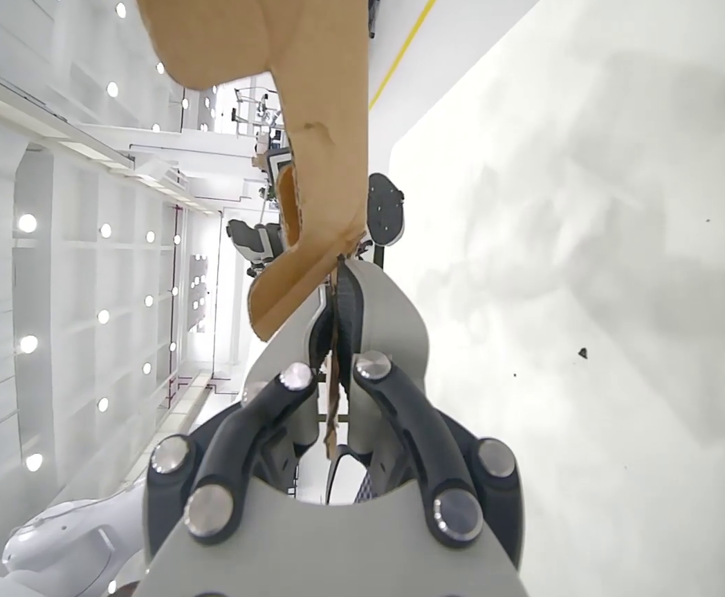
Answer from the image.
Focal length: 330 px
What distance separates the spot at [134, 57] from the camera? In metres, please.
4.634 m

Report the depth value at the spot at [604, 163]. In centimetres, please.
22.9 cm

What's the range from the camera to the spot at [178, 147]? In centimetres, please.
456.9 cm

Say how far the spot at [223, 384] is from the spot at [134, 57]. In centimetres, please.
585.8 cm

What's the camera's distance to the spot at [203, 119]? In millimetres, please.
5954 mm

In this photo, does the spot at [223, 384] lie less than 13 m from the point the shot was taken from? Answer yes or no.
yes

